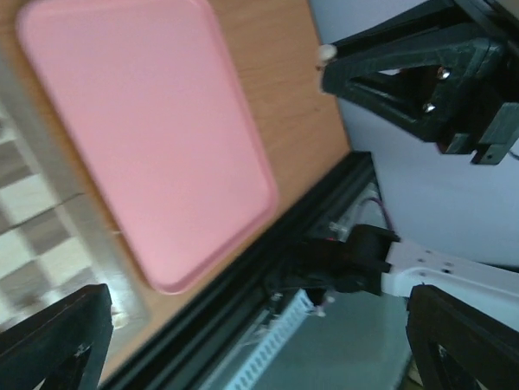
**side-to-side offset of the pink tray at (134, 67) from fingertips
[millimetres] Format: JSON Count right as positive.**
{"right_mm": -130}

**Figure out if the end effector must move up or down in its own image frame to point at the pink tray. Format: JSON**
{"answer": "up"}

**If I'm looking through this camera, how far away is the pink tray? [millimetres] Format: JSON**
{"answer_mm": 349}

